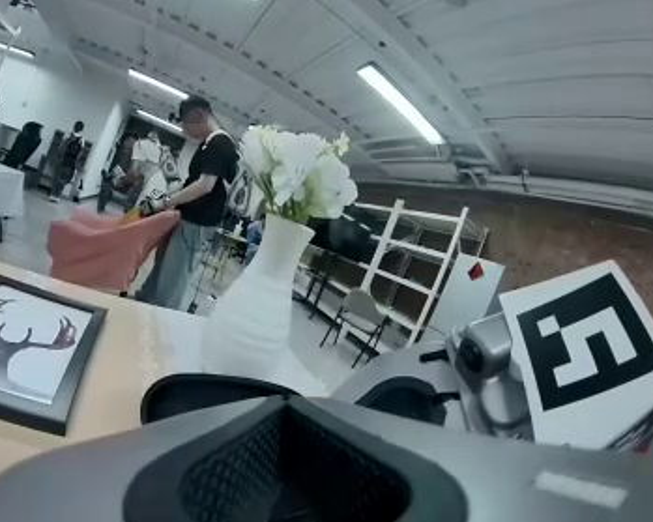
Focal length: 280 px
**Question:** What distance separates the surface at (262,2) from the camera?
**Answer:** 2.10 m

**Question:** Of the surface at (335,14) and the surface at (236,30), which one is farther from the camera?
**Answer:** the surface at (236,30)

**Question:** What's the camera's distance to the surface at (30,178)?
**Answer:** 3.61 m

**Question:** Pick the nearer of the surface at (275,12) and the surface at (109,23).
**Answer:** the surface at (275,12)

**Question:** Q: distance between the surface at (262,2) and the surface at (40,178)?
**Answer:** 5.31 m

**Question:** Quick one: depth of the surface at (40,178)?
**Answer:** 3.73 m

